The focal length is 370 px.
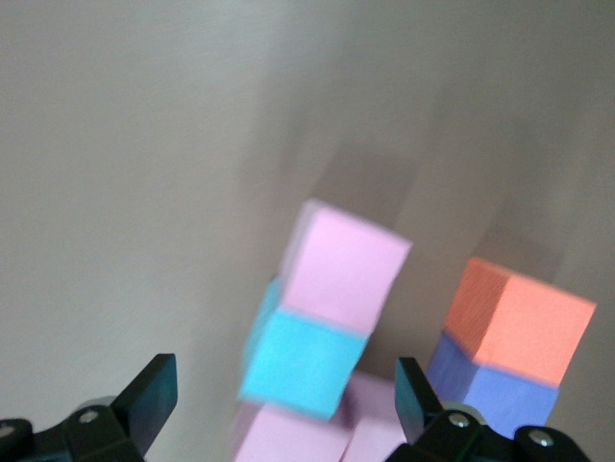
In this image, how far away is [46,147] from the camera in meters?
0.238

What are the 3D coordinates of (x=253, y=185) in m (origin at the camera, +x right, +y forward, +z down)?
(-0.040, 0.258, -0.034)

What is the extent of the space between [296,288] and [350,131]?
0.384 ft

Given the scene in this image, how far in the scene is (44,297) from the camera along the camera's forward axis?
255 mm

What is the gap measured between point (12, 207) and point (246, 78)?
0.575 feet

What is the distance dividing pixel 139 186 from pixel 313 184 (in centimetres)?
11.8

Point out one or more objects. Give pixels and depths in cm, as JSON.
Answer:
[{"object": "light blue block", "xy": [302, 361], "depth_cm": 22.3}]

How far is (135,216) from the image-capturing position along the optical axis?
0.252 m

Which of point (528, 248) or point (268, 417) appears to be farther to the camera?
point (528, 248)

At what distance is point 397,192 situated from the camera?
0.270m

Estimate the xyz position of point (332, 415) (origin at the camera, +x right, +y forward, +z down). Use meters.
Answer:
(0.013, 0.233, 0.113)

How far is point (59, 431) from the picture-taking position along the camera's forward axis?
103mm

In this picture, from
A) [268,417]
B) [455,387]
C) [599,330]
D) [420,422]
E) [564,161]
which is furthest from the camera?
[599,330]

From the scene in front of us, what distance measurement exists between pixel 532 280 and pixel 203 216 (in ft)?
0.852

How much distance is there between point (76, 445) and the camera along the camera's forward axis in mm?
91

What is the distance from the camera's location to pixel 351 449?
23.4 cm

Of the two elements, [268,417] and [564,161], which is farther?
[564,161]

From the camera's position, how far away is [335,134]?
0.258 meters
